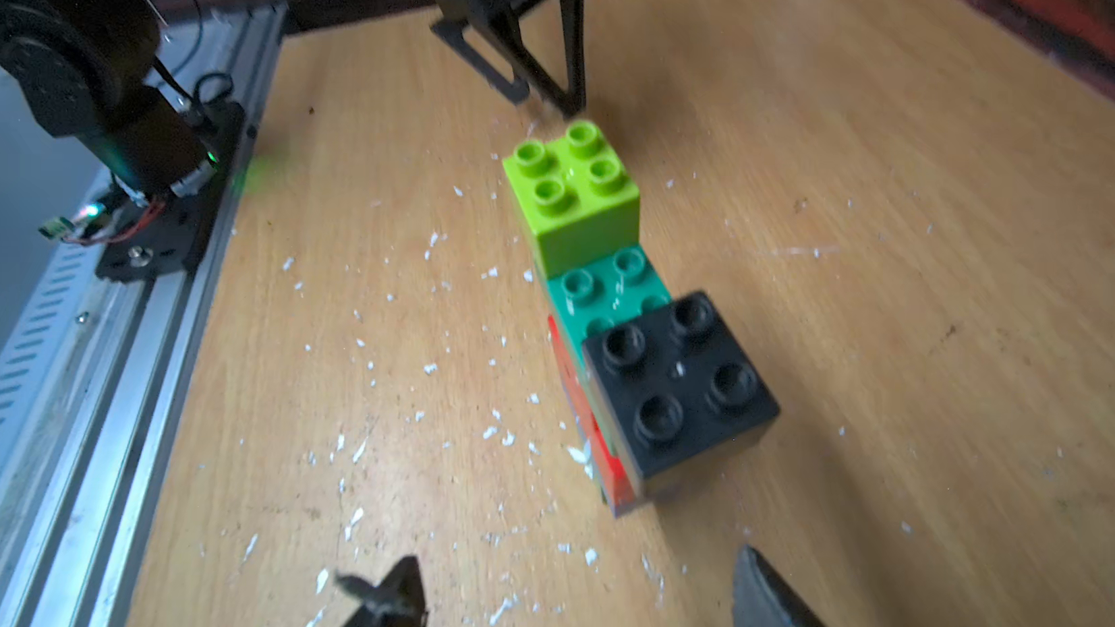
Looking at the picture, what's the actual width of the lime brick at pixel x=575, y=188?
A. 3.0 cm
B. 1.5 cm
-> A
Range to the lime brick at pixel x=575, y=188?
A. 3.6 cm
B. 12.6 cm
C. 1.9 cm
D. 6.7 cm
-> B
